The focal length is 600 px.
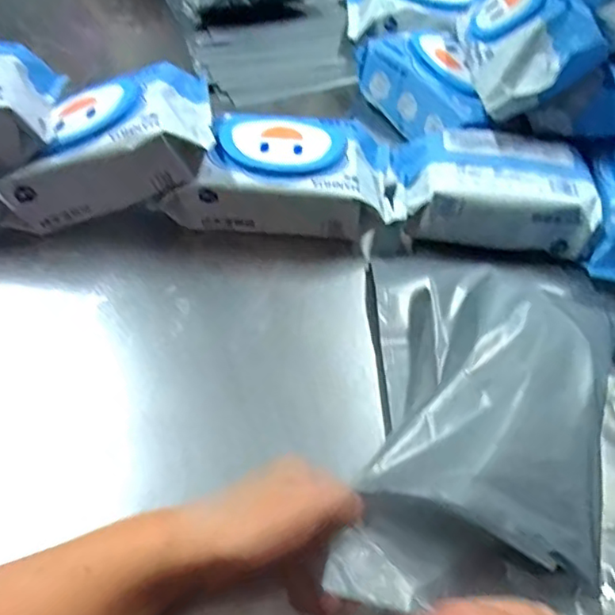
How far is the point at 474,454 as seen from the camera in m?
0.358

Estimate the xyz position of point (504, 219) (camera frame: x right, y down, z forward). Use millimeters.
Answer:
(174, -77, 528)

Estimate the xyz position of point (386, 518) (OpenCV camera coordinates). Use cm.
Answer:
(4.9, 13.0, 36.9)

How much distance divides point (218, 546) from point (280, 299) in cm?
23.4

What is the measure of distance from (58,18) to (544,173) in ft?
2.015

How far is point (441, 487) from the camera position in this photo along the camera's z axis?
1.154ft

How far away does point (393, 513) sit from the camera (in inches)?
14.74

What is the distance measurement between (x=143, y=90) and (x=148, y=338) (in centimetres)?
20.4

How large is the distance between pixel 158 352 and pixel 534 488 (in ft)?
0.964

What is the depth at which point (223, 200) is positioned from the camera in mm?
523

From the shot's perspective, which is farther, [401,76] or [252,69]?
[252,69]

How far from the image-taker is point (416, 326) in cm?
49.3

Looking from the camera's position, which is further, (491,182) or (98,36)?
(98,36)

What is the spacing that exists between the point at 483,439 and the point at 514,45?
35.1 centimetres

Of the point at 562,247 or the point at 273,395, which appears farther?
the point at 562,247

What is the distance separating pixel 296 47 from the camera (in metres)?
0.721

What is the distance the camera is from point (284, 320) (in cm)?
50.2

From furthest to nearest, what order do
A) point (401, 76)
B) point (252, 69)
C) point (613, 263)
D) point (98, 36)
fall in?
point (98, 36) > point (252, 69) > point (401, 76) > point (613, 263)

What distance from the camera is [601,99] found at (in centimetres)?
53.4

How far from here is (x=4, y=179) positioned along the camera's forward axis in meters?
0.487

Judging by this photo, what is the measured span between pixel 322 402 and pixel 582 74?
0.360 metres

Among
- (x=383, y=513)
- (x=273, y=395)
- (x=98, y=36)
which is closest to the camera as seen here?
(x=383, y=513)

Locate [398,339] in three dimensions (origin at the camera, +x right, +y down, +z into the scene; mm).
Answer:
(75, 26, 491)
